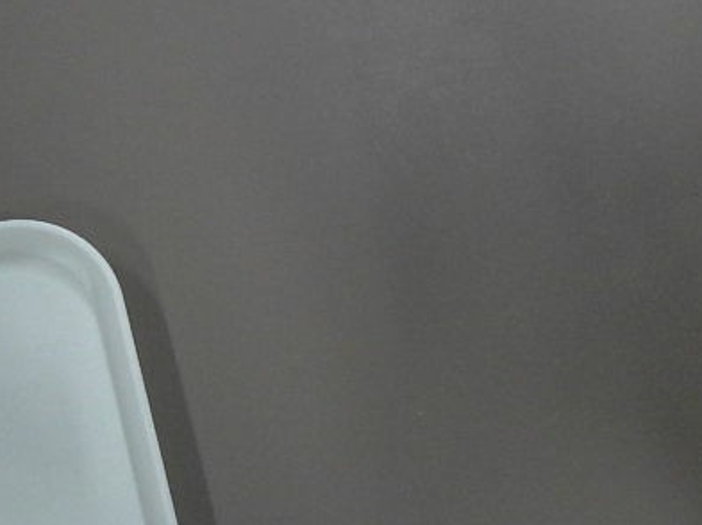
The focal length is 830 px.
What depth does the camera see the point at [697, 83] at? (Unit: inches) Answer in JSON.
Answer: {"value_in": 14.4}
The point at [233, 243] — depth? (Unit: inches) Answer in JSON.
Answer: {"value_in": 11.8}
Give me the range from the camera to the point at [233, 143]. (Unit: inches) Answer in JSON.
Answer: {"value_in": 12.1}
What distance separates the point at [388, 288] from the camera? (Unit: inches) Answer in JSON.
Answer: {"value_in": 12.2}
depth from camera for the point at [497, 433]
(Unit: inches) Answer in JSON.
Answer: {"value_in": 12.1}
